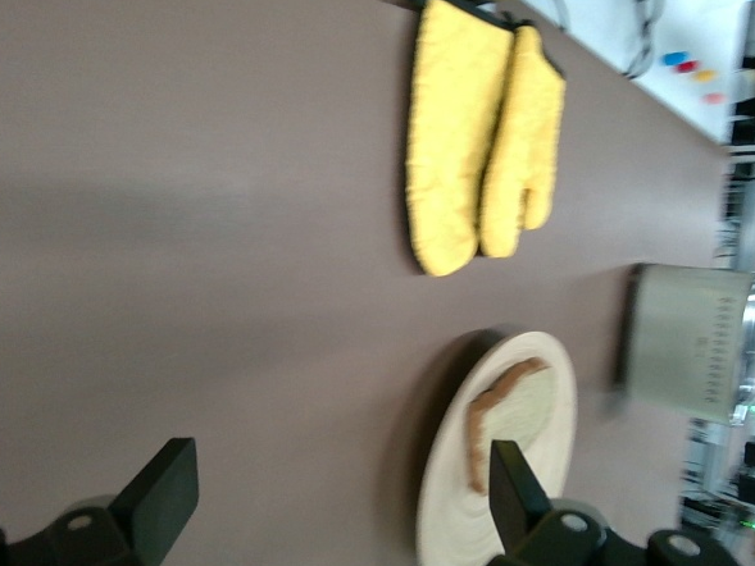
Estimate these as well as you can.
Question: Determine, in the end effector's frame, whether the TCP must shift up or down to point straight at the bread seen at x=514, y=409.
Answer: down

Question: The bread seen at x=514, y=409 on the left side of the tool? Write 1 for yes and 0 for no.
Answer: 0

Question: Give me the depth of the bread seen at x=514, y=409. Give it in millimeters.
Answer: 528mm

